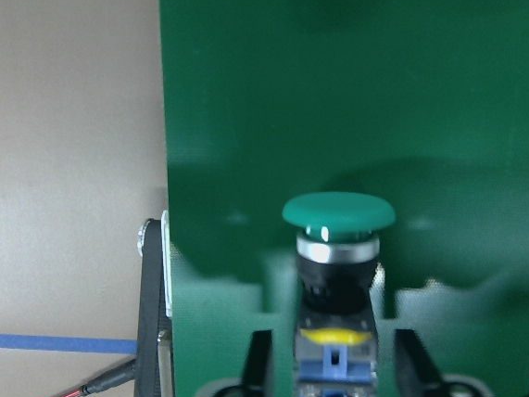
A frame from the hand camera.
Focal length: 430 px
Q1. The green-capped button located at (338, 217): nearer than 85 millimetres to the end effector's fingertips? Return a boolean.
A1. true

